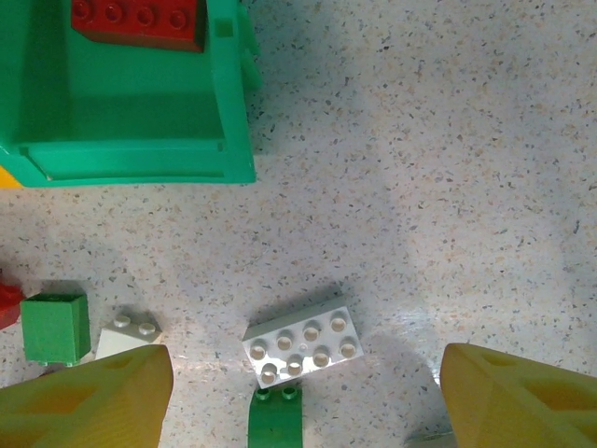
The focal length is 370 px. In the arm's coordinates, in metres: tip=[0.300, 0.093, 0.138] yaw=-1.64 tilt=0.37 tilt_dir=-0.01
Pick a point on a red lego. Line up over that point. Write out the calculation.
Red lego: pixel (11, 294)
Spot straight below the gripper: (309, 265)
Gap right in the image: about -0.181 m
Gap up in the image: about -0.015 m
Image right, in the arm's axes = (cos(yaw), sin(yaw)) = (cos(-1.64), sin(-1.64)) = (-0.069, -0.998)
Image up, in the arm's axes = (-sin(yaw), cos(yaw)) = (0.998, -0.069)
Move = gap right * image right + gap up * image up = -0.181 * (-0.069, -0.998) + (-0.015) * (0.998, -0.069) = (-0.002, 0.182) m
Goal = tip + move = (0.300, 0.093) + (-0.002, 0.182) = (0.298, 0.275) m
Length of the move = sqrt((-0.002)^2 + 0.182^2) = 0.182 m
Lined up to begin with (within 0.02 m)? 0.182 >= 0.02, so no
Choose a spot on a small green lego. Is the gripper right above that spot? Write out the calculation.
Small green lego: pixel (54, 319)
Spot straight below the gripper: (309, 265)
Gap right in the image: about -0.151 m
Gap up in the image: about -0.029 m
Image right, in the arm's axes = (cos(yaw), sin(yaw)) = (cos(-1.64), sin(-1.64)) = (-0.069, -0.998)
Image up, in the arm's axes = (-sin(yaw), cos(yaw)) = (0.998, -0.069)
Move = gap right * image right + gap up * image up = -0.151 * (-0.069, -0.998) + (-0.029) * (0.998, -0.069) = (-0.019, 0.153) m
Goal = tip + move = (0.300, 0.093) + (-0.019, 0.153) = (0.281, 0.246) m
Length of the move = sqrt((-0.019)^2 + 0.153^2) = 0.154 m
Lined up (within 0.02 m)? 0.154 >= 0.02, so no
